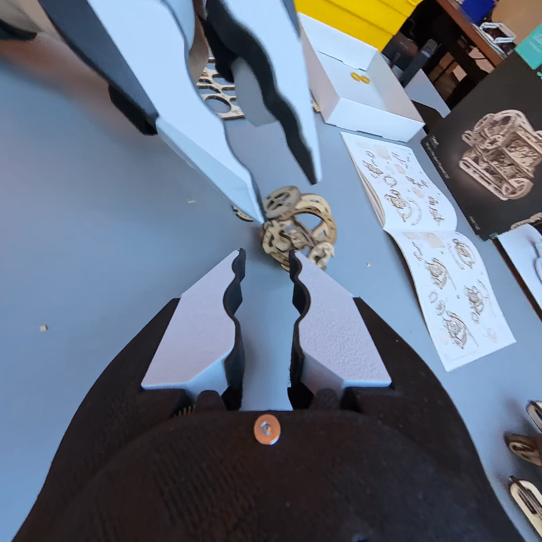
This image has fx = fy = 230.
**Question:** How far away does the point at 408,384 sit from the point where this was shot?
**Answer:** Approximately 6.3 centimeters.

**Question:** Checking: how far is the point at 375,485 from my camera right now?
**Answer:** Approximately 4.2 centimeters.

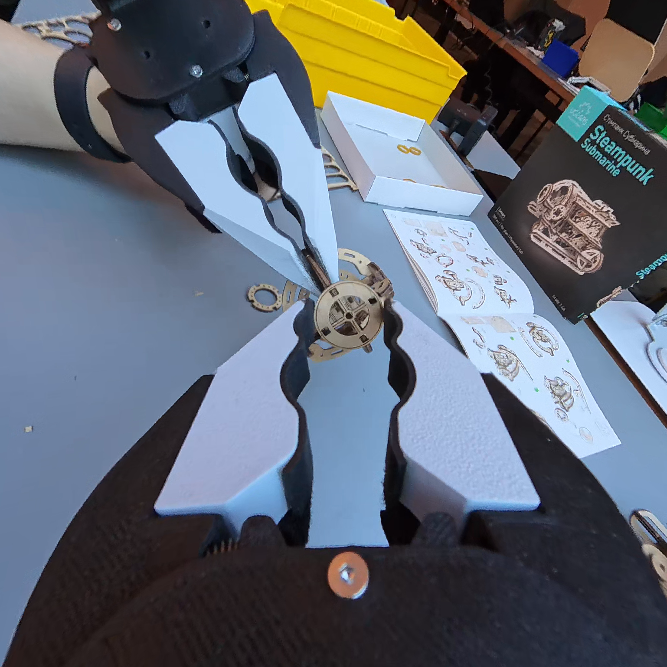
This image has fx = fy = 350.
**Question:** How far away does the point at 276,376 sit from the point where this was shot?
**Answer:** Approximately 9.4 centimeters.

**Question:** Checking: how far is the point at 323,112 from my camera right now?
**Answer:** Approximately 47.5 centimeters.

